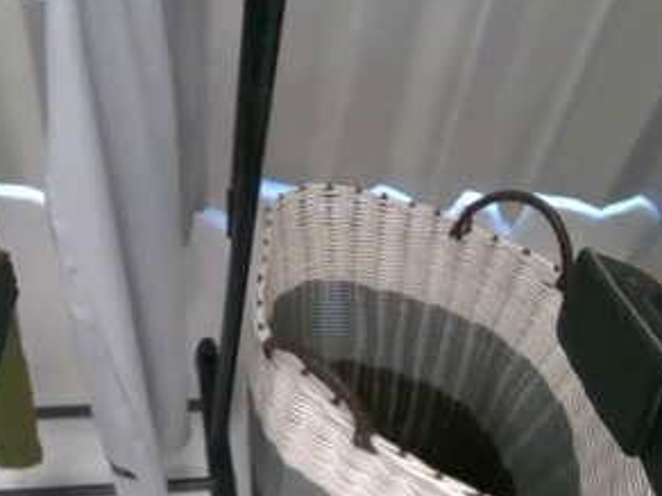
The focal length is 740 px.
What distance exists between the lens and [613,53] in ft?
4.76

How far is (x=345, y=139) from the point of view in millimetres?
1513

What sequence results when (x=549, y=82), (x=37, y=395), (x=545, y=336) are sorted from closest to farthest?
(x=545, y=336)
(x=37, y=395)
(x=549, y=82)

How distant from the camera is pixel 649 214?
178.7 centimetres

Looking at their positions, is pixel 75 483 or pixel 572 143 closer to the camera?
pixel 75 483

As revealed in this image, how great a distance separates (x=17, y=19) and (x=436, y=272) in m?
0.84

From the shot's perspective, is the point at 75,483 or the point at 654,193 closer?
the point at 75,483

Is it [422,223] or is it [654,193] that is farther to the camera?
[654,193]

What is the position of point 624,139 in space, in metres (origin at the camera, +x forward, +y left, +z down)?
(1.630, -0.606, -0.225)

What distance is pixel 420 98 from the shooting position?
1.47m

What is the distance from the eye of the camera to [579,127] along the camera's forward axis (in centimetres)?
157.4

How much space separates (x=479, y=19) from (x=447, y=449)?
0.74 meters

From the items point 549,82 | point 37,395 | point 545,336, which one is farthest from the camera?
point 549,82

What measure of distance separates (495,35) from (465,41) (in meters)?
0.05

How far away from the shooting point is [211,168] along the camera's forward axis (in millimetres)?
1449

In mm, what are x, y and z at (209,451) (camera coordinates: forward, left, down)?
(1097, 189, 315)

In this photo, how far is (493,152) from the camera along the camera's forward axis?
1.59 m

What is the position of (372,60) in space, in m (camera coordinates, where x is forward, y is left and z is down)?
(1.392, -0.071, -0.347)

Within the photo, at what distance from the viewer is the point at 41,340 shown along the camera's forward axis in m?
1.21

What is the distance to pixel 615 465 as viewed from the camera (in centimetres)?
76.9

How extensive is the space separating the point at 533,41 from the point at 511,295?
2.189ft

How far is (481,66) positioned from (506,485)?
0.78 meters

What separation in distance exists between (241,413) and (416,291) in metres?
0.37
